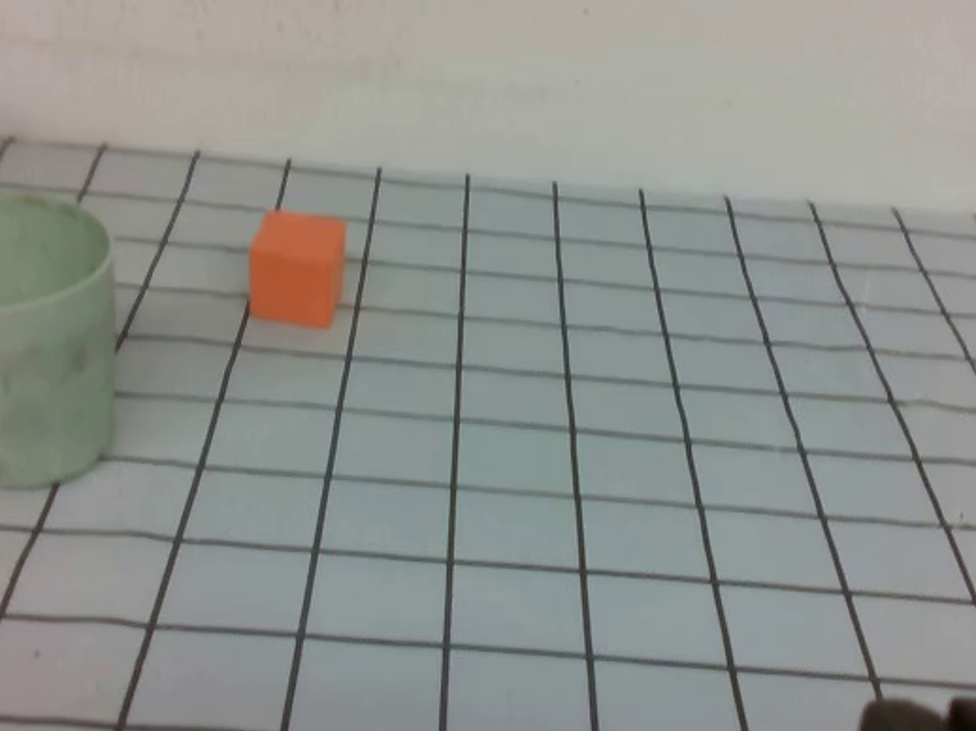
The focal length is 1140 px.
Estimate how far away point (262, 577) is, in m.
0.39
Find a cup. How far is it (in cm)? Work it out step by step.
Location: (6, 340)
Edge pixels: (0, 193), (0, 487)
Size in pixels = 487 - 193 = 294 px
Real size ~ 10.6 cm
Depth = focal length * real size / size in pixels = 1140 * 10.6 / 294 = 41.1 cm
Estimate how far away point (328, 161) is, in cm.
60.2
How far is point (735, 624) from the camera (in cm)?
40.1
